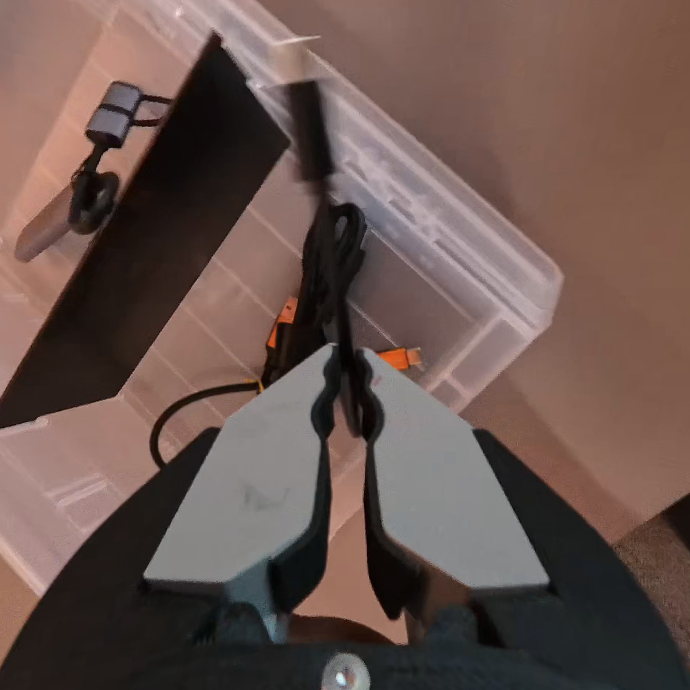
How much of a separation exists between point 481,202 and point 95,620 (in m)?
0.12

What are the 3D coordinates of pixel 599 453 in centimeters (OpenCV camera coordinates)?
(12.4, 5.4, 19.6)

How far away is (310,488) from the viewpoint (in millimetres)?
79

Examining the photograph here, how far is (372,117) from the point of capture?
0.13 meters

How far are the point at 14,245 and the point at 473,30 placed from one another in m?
0.30

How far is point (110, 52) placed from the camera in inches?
10.12

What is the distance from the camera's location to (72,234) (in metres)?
0.27

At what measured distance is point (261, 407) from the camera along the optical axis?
10.2 cm

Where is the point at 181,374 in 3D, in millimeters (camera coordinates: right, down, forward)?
(-100, 21, 256)

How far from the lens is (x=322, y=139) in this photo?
0.12 metres

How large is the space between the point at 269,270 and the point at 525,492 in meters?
0.19

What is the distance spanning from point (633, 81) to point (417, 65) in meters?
0.09

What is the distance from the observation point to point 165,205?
186 mm

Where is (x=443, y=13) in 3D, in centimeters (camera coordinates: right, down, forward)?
(4.6, -14.9, 20.9)

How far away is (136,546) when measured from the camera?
67 mm

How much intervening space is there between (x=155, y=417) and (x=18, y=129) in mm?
196

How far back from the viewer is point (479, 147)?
20.7cm

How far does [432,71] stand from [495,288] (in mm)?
132
